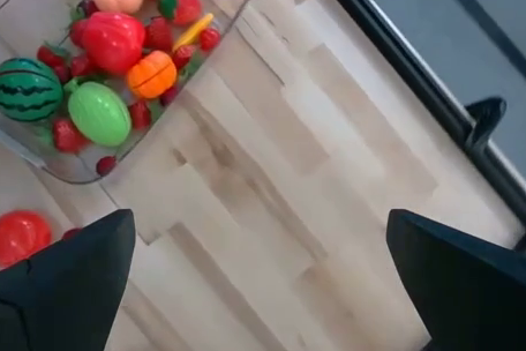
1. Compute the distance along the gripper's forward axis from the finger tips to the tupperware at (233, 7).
approx. 38.8 cm
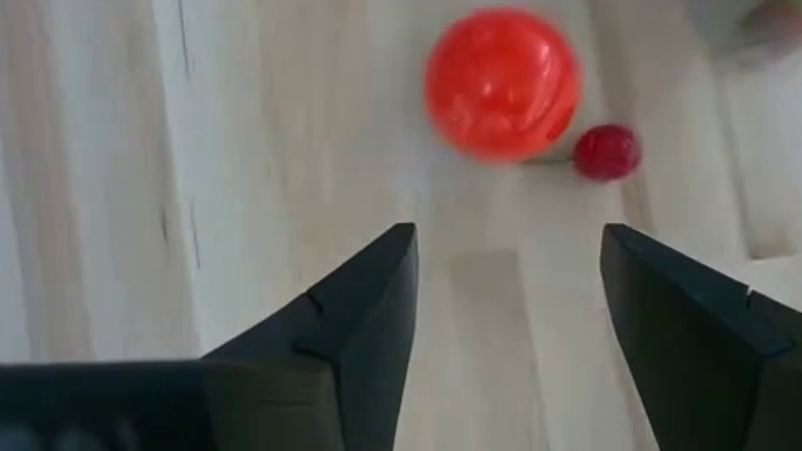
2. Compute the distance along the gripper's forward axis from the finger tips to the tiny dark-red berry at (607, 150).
approx. 8.6 cm
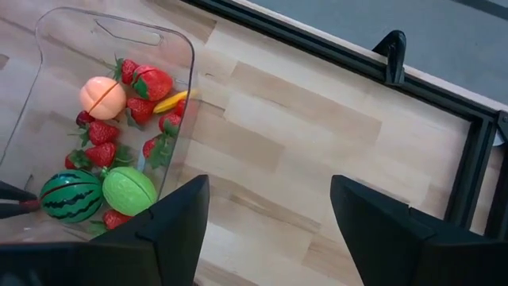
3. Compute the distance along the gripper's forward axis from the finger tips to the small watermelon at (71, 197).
approx. 14.3 cm
